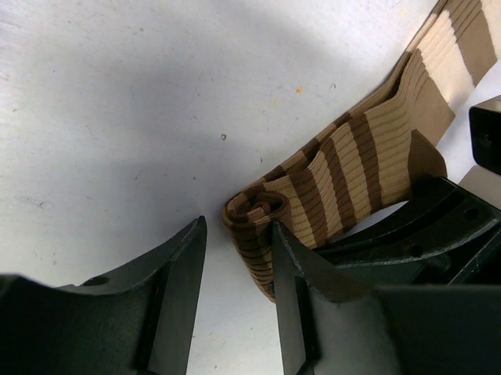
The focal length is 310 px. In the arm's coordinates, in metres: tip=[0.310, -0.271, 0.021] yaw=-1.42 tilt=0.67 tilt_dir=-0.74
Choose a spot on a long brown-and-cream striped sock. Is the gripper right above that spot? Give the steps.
Long brown-and-cream striped sock: at (361, 166)
Going straight down, the gripper lands at: (237, 225)
Gap right in the picture ≈ 0.084 m
Gap up in the picture ≈ 0.014 m
Picture right, in the arm's axes = (cos(yaw), sin(yaw)) = (cos(-1.42), sin(-1.42)) = (0.150, -0.989)
Picture up, in the arm's axes = (-sin(yaw), cos(yaw)) = (0.989, 0.150)
Move = gap right · picture right + gap up · picture up = 0.084 · (0.150, -0.989) + 0.014 · (0.989, 0.150) = (0.026, -0.081) m
New position = tip + move = (0.310, -0.271) + (0.026, -0.081) = (0.336, -0.352) m
Length of the move = √(0.026² + (-0.081)²) = 0.085 m
Lined up (within 0.02 m)? 0.085 ≥ 0.02, so no
